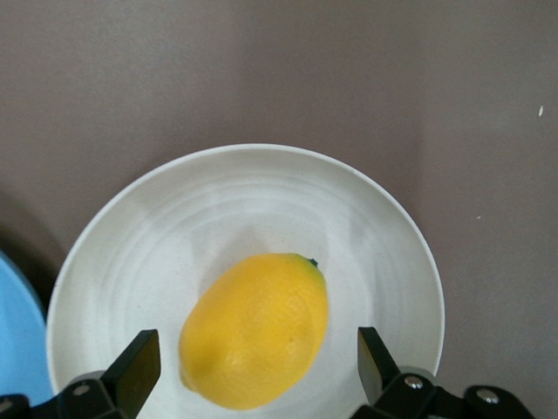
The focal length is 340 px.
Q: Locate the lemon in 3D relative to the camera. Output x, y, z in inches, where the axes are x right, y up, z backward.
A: [-0.5, -2.2, -5.9]
